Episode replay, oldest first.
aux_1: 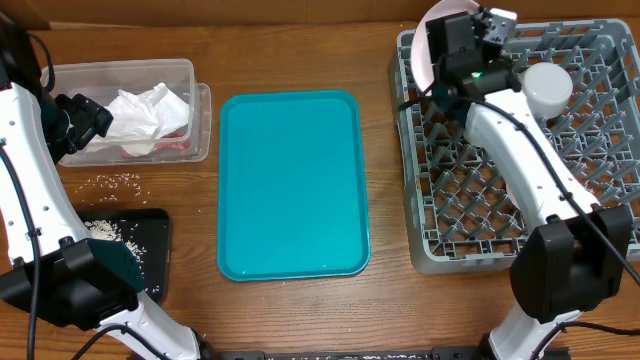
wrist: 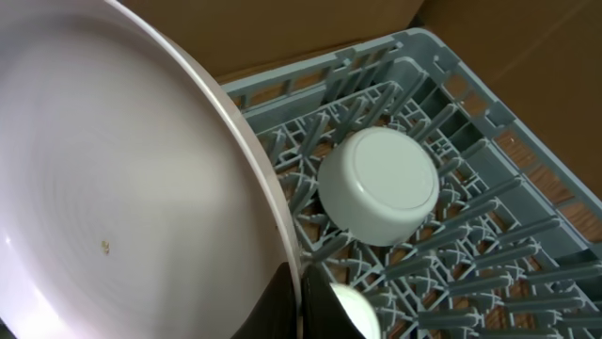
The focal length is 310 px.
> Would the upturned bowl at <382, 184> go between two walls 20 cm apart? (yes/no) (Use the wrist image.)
yes
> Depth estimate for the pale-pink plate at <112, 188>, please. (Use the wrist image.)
12.0 cm
